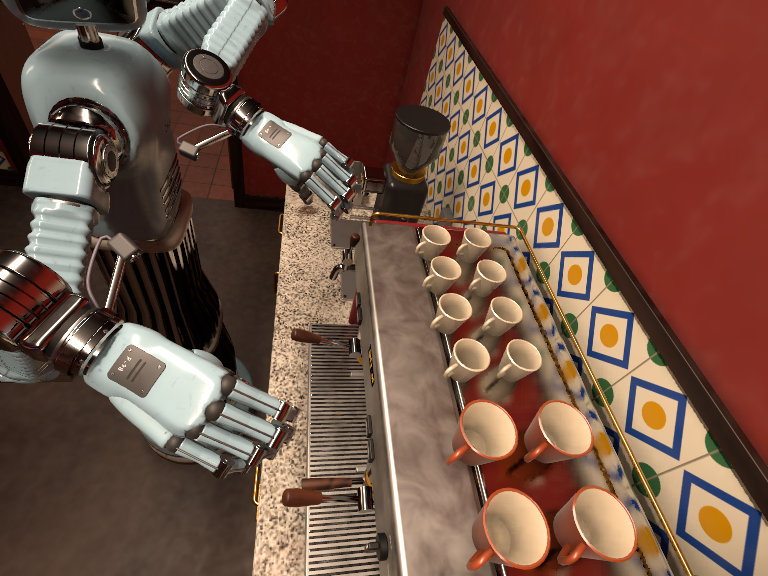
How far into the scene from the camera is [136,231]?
34.06 inches

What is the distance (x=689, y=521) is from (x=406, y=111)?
1.148 meters

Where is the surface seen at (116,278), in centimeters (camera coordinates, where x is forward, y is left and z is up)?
(38.7, 26.3, 0.9)

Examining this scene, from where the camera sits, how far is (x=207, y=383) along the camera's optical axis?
35.2cm

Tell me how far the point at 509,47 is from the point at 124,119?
101.4 centimetres

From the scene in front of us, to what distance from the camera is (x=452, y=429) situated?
0.605 m

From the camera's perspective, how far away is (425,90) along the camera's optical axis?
1.873 meters

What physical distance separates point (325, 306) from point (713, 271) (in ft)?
3.234

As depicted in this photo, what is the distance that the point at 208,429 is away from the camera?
0.352 meters

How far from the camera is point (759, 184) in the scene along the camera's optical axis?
50.2 centimetres

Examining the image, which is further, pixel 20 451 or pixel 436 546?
pixel 20 451

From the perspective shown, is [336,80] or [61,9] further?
[336,80]

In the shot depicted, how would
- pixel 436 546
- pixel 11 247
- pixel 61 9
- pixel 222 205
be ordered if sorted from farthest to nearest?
pixel 222 205 > pixel 11 247 > pixel 61 9 > pixel 436 546

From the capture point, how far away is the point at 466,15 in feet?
4.778

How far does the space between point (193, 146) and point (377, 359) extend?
437mm

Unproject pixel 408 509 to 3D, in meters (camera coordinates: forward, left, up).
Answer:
(0.519, -0.032, -0.292)

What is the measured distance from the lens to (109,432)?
1.721m

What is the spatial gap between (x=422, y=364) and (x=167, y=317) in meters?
0.841

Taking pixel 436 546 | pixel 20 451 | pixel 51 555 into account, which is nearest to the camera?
pixel 436 546

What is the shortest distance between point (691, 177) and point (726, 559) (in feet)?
1.718

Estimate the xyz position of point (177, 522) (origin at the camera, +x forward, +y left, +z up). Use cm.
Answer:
(156.5, 82.1, -93.3)

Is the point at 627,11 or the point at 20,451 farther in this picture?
the point at 20,451

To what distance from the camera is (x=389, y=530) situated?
1.705 ft
